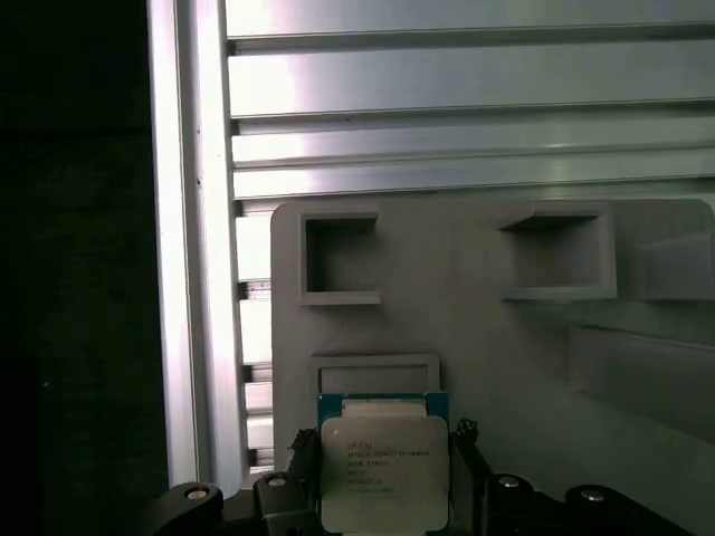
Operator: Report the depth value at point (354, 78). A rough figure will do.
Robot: Approx. 22cm.
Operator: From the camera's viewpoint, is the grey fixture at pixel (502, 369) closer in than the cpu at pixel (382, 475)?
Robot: No.
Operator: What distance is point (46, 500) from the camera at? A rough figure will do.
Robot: Approx. 102cm.
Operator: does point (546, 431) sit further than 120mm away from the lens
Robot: Yes.
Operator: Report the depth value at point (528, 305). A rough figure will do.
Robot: Approx. 21cm.
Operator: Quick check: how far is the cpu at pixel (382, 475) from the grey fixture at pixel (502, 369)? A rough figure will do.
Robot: Approx. 9cm.
